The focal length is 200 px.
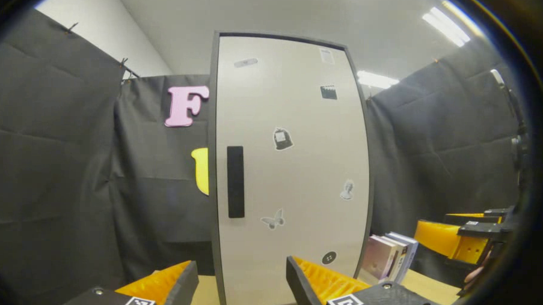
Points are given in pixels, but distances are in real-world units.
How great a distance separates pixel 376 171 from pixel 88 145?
1764mm

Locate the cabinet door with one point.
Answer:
[288,171]

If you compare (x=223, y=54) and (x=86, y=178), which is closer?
(x=223, y=54)

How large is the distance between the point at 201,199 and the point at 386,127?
131.9 cm

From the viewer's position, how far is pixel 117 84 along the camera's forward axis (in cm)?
100.5

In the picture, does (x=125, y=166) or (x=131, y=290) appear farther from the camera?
(x=125, y=166)

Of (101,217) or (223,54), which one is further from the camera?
(101,217)

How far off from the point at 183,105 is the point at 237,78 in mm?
973

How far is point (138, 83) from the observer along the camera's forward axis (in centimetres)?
108.9

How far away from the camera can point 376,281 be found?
1.414ft

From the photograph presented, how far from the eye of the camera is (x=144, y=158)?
978 mm

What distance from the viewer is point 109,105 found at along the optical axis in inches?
36.37

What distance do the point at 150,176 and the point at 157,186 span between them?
0.088 meters

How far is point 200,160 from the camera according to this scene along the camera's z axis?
43.55 inches

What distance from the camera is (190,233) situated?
0.948 metres

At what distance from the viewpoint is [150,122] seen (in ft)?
3.488

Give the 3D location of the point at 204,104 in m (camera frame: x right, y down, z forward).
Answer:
(-0.453, -0.384, 1.242)

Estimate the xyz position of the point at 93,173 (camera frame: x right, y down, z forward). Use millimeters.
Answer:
(-990, 120, 731)
